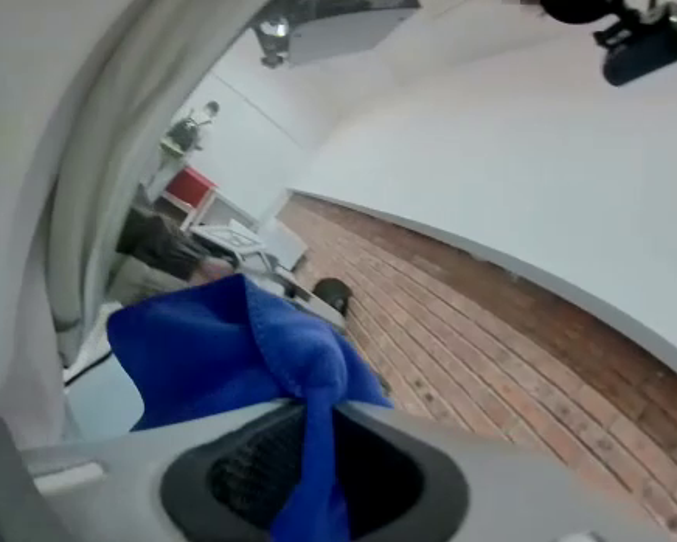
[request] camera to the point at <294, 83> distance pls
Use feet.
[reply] That's 10 ft.
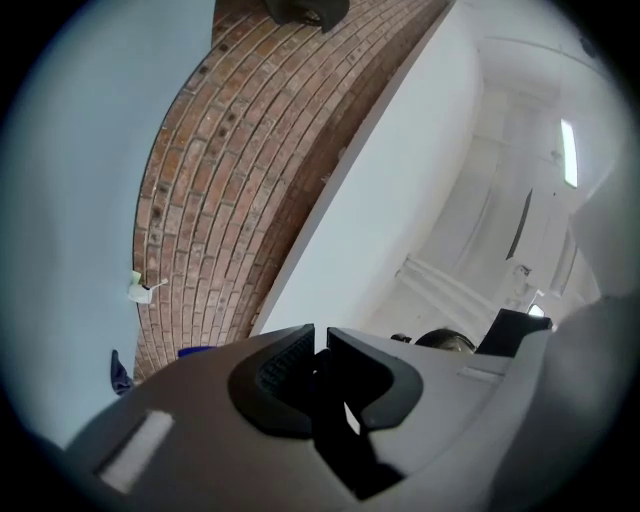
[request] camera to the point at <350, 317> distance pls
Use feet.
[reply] That's 5 ft.
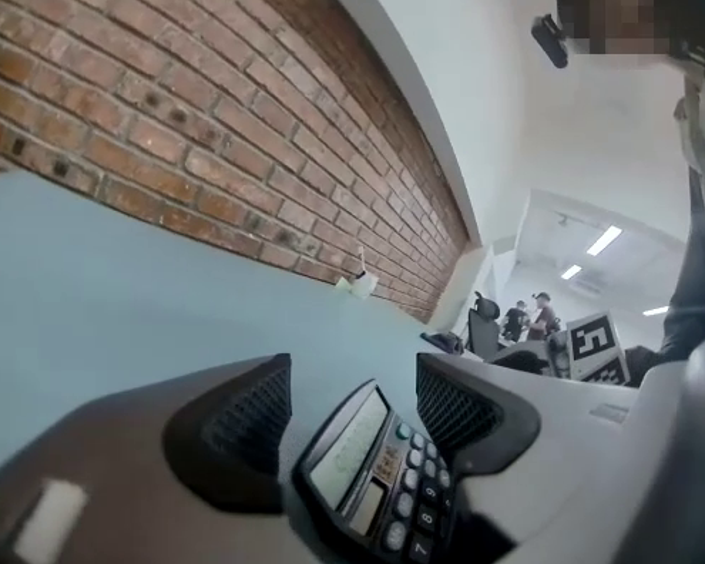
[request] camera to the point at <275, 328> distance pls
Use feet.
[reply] That's 1 ft.
